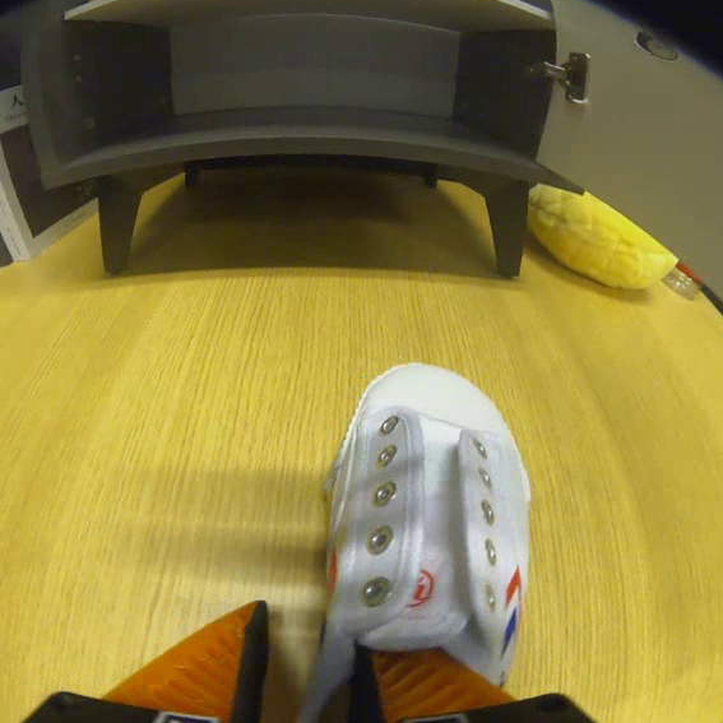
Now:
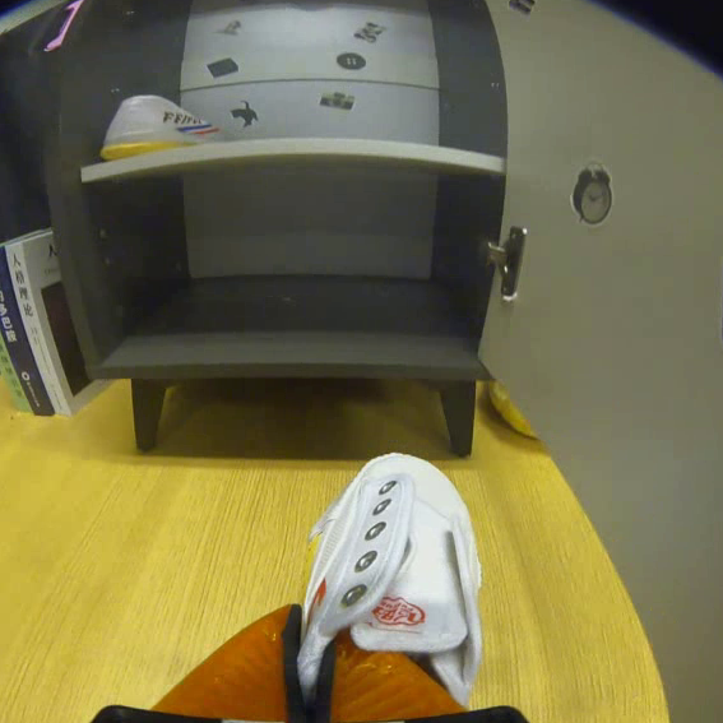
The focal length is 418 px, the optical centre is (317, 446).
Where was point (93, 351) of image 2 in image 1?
[55, 162]
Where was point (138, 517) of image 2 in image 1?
[100, 346]
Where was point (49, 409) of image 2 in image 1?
[6, 259]
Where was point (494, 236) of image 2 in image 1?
[547, 61]
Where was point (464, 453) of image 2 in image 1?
[511, 275]
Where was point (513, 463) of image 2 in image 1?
[568, 296]
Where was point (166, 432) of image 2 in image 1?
[140, 253]
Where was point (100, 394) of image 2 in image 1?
[65, 235]
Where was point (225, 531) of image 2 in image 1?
[213, 349]
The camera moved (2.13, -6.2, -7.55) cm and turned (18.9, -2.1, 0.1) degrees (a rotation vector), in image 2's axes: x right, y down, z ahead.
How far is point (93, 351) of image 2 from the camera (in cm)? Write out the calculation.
Match in image 1: (55, 162)
Lens distortion: too large to triangulate
Depth: about 31.5 cm
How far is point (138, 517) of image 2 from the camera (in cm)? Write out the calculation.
Match in image 1: (100, 346)
Lens distortion: too large to triangulate
Depth: about 33.3 cm
